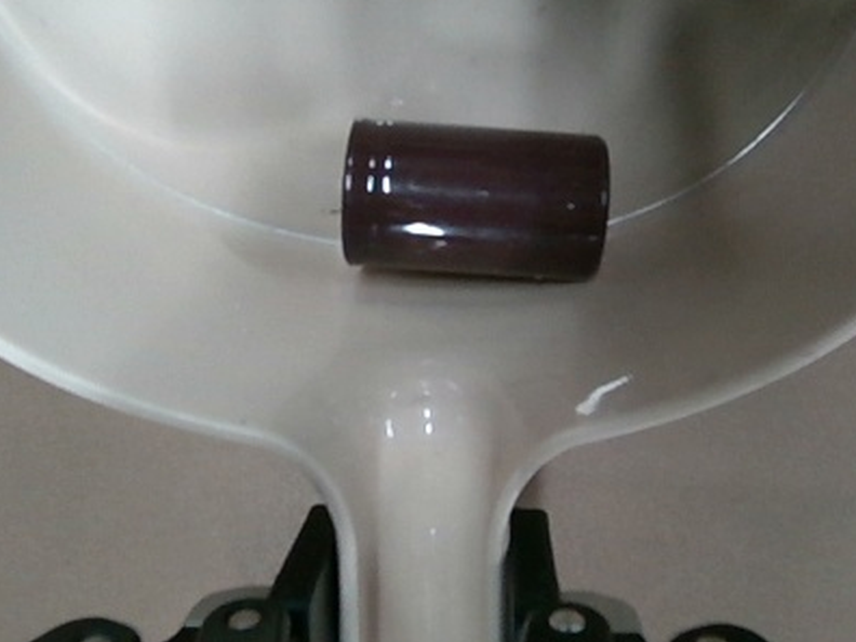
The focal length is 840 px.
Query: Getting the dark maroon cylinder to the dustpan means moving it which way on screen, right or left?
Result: Left.
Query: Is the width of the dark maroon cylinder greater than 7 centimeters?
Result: No.
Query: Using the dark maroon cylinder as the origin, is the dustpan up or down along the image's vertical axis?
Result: Up.
